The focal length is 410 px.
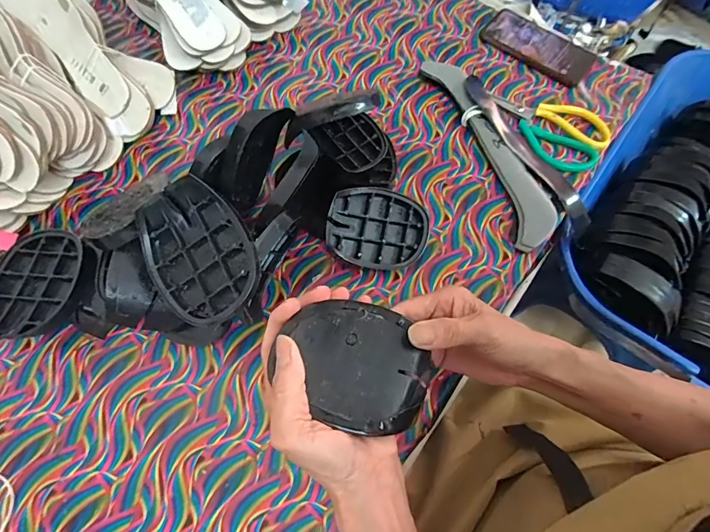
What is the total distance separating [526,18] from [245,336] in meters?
0.643

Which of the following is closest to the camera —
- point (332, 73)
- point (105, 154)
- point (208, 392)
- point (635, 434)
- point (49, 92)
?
point (635, 434)

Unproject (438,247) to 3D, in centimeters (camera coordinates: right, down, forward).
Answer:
(9.8, -2.2, 48.5)

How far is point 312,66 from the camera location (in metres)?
0.599

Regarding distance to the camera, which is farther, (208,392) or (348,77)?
(348,77)

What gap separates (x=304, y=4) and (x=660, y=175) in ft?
1.905

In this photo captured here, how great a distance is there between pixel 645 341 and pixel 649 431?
194 millimetres

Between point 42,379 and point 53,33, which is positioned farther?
point 53,33

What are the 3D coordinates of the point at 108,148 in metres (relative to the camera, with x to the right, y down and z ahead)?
(-0.304, -0.145, 0.508)

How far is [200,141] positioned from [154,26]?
0.742 ft

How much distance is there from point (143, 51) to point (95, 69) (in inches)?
4.90

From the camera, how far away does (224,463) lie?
0.380 m

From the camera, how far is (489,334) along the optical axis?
308mm

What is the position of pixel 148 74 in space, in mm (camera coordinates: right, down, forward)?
(-274, -254, 545)

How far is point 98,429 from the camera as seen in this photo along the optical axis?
39.2 cm

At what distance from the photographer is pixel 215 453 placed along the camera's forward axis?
1.257ft

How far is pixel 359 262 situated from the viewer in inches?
17.53

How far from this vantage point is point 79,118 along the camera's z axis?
0.452m

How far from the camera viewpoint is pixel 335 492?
263mm

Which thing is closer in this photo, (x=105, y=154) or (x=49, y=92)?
(x=49, y=92)

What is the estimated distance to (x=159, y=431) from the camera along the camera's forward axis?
0.390 m

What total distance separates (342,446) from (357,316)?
3.58 inches

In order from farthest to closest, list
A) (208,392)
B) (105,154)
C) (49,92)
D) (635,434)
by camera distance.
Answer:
(105,154) > (49,92) > (208,392) > (635,434)
